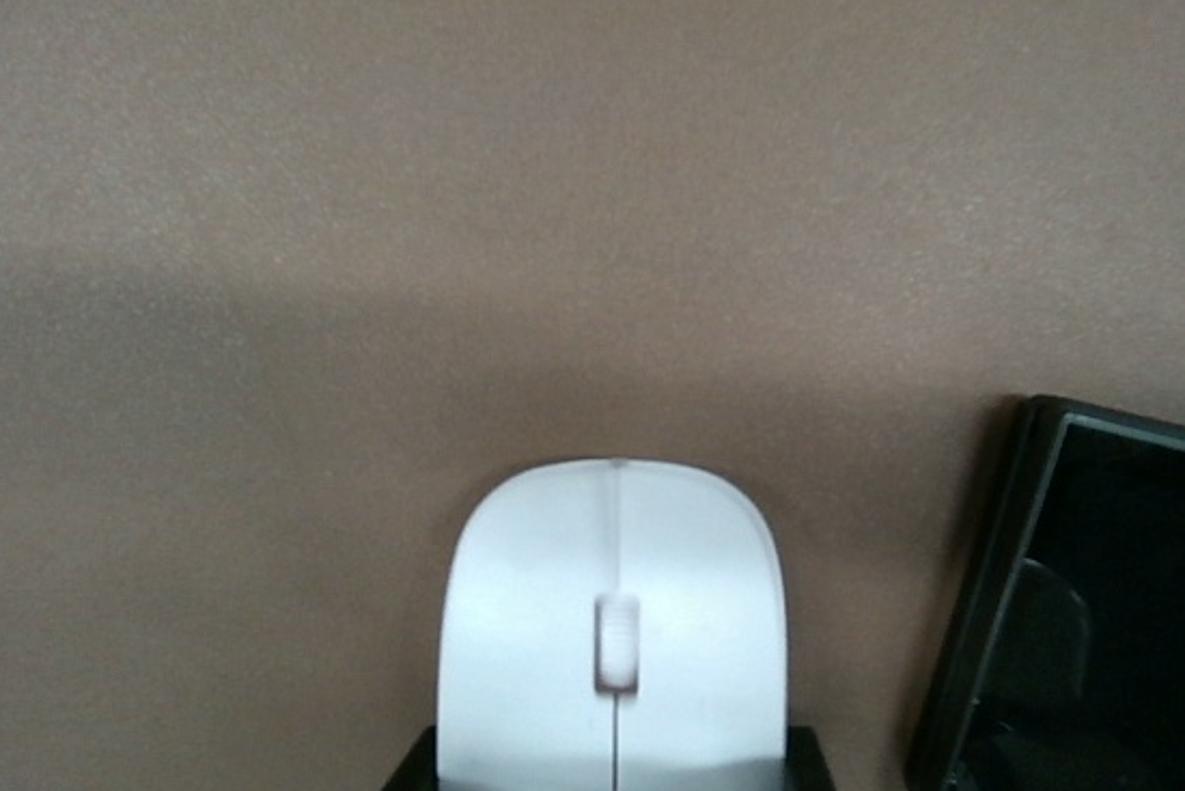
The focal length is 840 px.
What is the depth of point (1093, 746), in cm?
15.0
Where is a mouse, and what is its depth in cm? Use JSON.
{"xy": [612, 643], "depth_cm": 13.4}
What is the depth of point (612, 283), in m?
0.139
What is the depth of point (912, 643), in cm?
15.4
